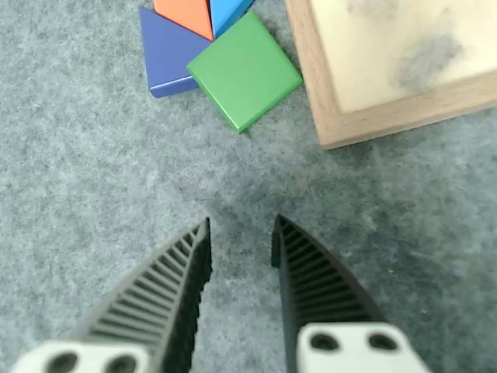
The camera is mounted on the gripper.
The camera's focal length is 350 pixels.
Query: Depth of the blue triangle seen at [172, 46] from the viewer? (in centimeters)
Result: 16.0 centimeters.
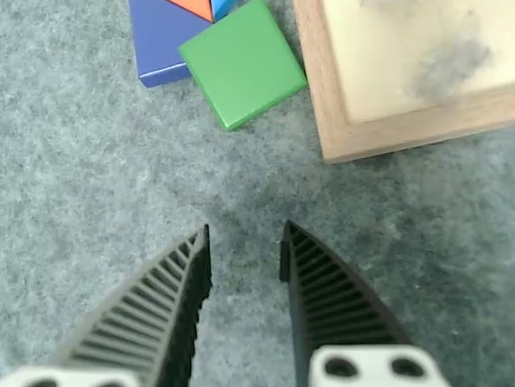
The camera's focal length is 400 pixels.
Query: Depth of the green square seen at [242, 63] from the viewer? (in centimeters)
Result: 14.3 centimeters.
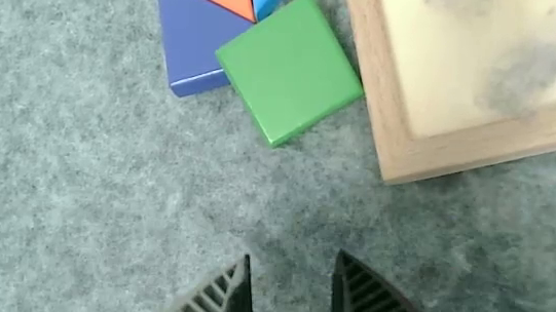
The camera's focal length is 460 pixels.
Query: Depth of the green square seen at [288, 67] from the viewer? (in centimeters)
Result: 14.3 centimeters.
